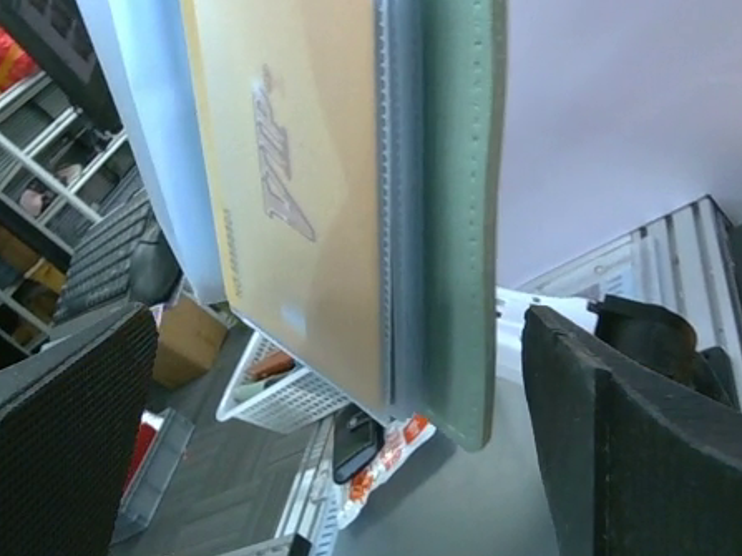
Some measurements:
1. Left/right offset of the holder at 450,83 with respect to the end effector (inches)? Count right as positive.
+0.7
